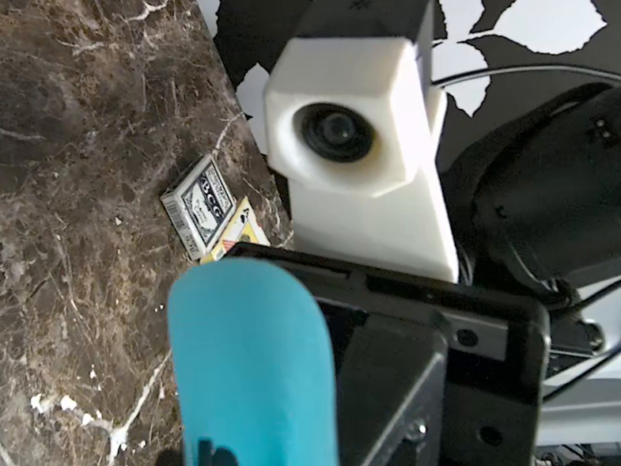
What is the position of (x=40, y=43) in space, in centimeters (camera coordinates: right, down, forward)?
(-21.3, -14.0, 37.6)

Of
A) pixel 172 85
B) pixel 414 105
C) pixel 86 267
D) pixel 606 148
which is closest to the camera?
pixel 414 105

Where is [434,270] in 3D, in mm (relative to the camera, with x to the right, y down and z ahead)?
(33, 9, 165)

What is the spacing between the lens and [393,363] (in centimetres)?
13.0

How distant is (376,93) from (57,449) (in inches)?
12.12

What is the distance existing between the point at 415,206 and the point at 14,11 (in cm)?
36.0

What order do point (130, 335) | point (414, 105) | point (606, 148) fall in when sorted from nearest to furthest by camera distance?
point (414, 105) < point (606, 148) < point (130, 335)

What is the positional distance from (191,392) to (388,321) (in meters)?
0.058

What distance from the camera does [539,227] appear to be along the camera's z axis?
200 millimetres

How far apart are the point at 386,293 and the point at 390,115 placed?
5.8 centimetres

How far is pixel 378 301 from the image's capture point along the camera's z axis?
5.92 inches

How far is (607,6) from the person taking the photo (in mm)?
646

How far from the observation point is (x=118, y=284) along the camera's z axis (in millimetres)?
403

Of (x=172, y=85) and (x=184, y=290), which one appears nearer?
(x=184, y=290)

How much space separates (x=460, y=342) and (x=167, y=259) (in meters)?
0.348

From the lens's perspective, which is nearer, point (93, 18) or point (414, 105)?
point (414, 105)

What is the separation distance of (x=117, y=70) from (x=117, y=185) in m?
0.112

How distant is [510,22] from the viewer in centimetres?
67.0

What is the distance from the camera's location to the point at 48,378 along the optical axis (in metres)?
0.324

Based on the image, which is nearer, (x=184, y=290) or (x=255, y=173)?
(x=184, y=290)

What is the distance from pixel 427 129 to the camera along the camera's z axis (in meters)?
0.134

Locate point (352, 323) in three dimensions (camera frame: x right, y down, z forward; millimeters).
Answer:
(9, 21, 145)

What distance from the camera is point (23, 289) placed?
12.56 inches
